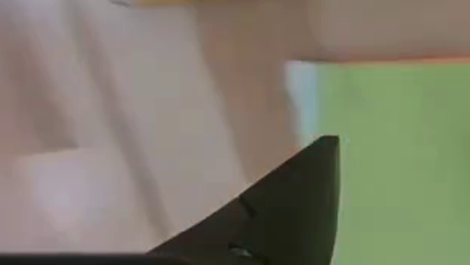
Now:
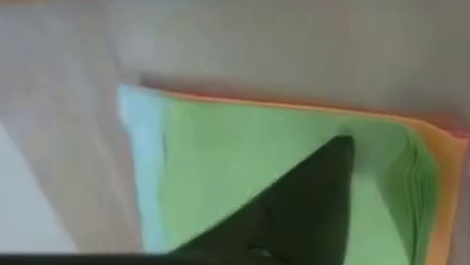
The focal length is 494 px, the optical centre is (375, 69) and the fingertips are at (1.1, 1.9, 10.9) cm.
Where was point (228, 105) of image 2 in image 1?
[373, 68]
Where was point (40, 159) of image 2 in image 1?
[239, 119]
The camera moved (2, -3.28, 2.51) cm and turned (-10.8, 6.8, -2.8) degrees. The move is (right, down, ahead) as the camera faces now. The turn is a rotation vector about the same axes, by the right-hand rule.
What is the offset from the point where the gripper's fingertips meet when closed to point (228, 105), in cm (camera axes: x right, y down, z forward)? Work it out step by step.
In image 1: (373, 68)
Lens distortion: small
Without the rotation = (373, 68) rotated by (10.8, -6.8, 2.8) degrees = (316, -28)
Disparity in y = -28 − 105 = -133 px
Pixels from centre = -28 − 69 = -97 px
Depth = (focal length × move down − pixels from centre × move ahead) ÷ disparity = (494 × (-3.28) − (-97) × 2.51) ÷ (-133) = (-1620.32 − (-243.47)) ÷ (-133) = -1376.85 ÷ (-133) = 10.4 cm
Right of the camera = (x − centre x) × depth ÷ focal length = (228 − 375) × 10.4 ÷ 494 = -3.1 cm
Down from the camera = (y − centre y) × depth ÷ focal length = (105 − 69) × 10.4 ÷ 494 = 0.8 cm
From the fingertips = (right, down, depth) − fingertips = (-3.1, 0.8, 10.4) − (1.1, 1.9, 10.9) = (-4.2, -1.1, -0.5) cm
Is that point where the fingertips would close? maybe
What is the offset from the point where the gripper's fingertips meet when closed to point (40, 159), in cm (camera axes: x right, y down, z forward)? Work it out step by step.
In image 1: (239, 119)
Lens distortion: small
Without the rotation = (239, 119) rotated by (10.8, -6.8, 2.8) degrees = (173, 17)
Disparity in y = 17 − 159 = -142 px
Pixels from centre = 17 − 69 = -52 px
Depth = (focal length × move down − pixels from centre × move ahead) ÷ disparity = (494 × (-3.28) − (-52) × 2.51) ÷ (-142) = (-1620.32 − (-130.52)) ÷ (-142) = -1489.8 ÷ (-142) = 10.5 cm
Right of the camera = (x − centre x) × depth ÷ focal length = (40 − 375) × 10.5 ÷ 494 = -7.1 cm
Down from the camera = (y − centre y) × depth ÷ focal length = (159 − 69) × 10.5 ÷ 494 = 1.9 cm
From the fingertips = (right, down, depth) − fingertips = (-7.1, 1.9, 10.5) − (1.1, 1.9, 10.9) = (-8.2, 0.0, -0.4) cm
Is that point where the fingertips would close? no
